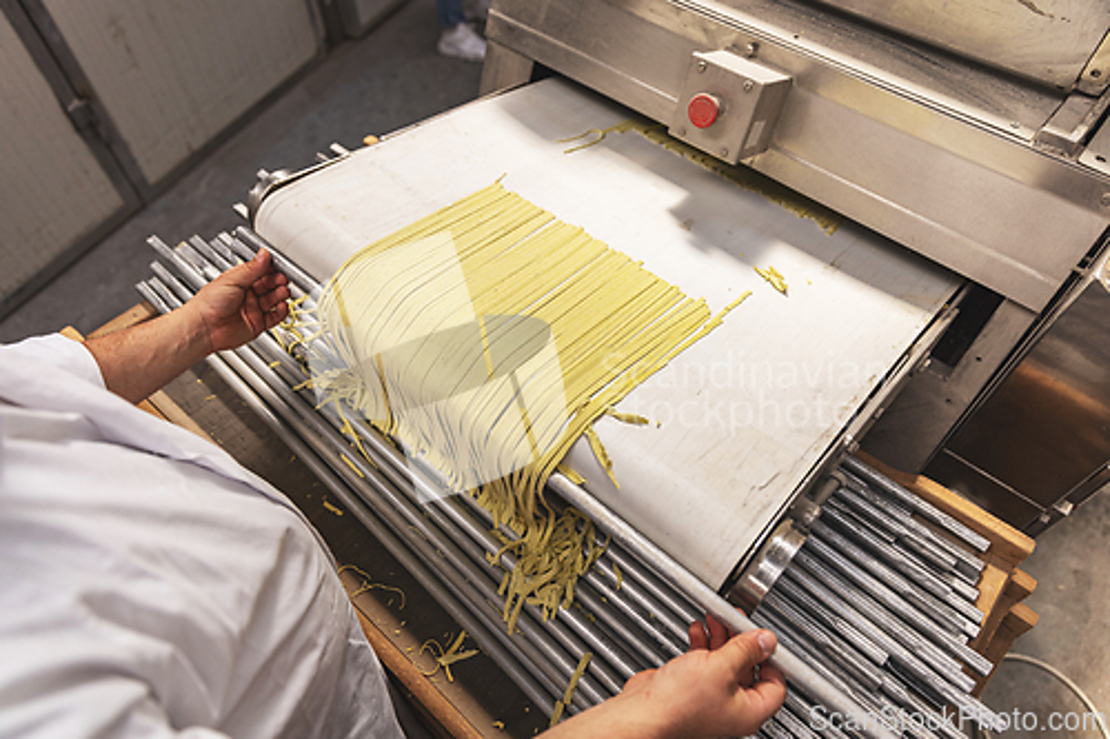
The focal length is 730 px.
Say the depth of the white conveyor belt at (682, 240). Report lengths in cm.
80.7cm
